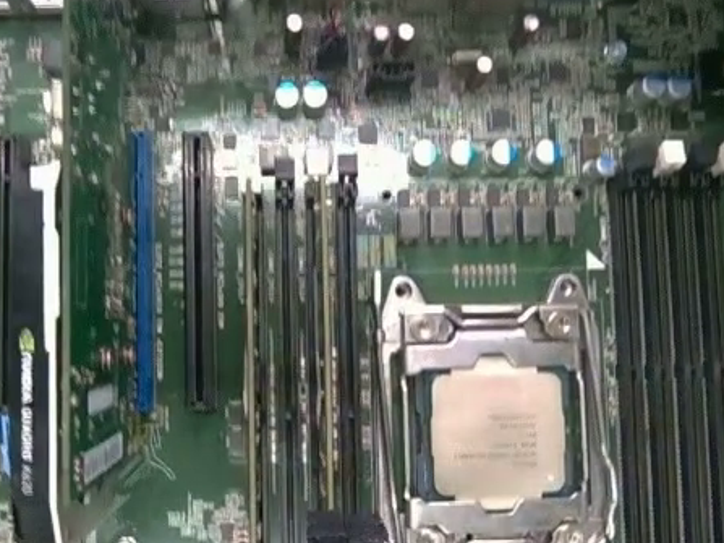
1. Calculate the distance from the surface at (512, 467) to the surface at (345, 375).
61mm
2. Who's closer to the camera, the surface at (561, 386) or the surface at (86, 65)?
The surface at (86, 65)
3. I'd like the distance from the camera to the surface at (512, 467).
209mm
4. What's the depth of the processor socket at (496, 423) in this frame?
210mm
